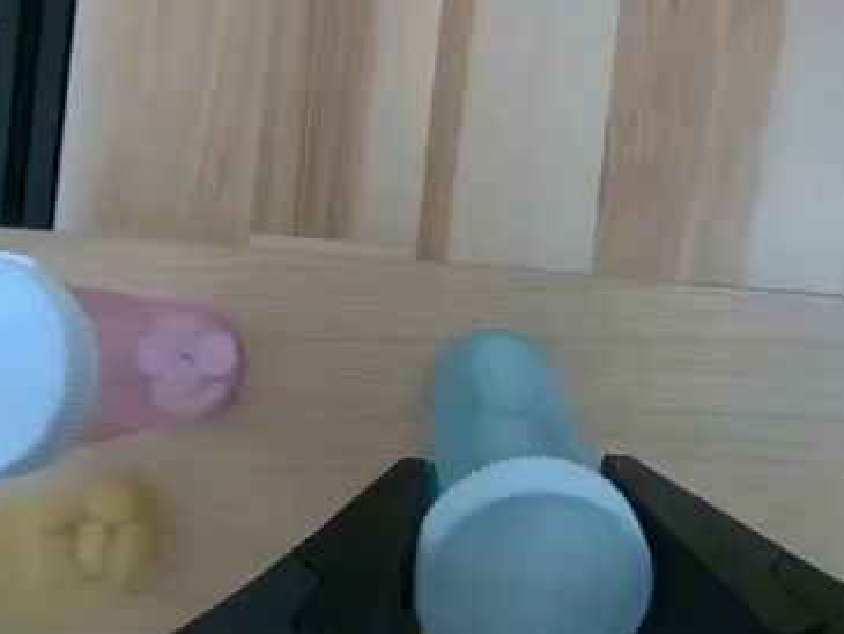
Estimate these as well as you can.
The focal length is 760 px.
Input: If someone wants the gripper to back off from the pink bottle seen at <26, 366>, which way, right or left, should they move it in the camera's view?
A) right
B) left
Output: A)
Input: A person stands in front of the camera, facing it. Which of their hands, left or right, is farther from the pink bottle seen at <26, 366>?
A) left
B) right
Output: A)
